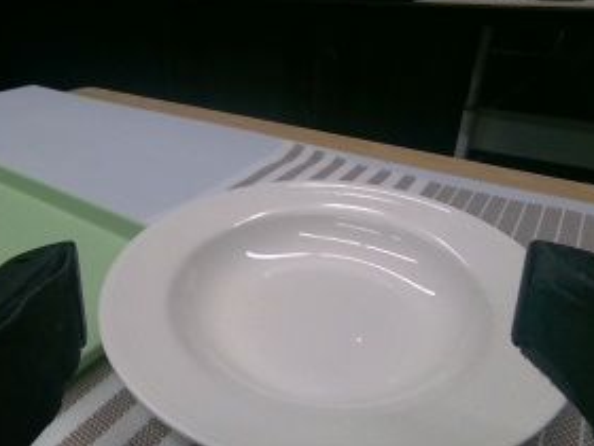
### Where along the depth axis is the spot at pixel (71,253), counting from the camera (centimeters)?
The camera is 8.2 centimeters from the spot at pixel (71,253).

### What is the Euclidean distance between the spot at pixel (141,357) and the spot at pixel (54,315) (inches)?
roughly 4.5 inches

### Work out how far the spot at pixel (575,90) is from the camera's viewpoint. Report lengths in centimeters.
Somewhere near 164.7 centimeters.

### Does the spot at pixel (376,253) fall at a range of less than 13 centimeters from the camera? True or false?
false

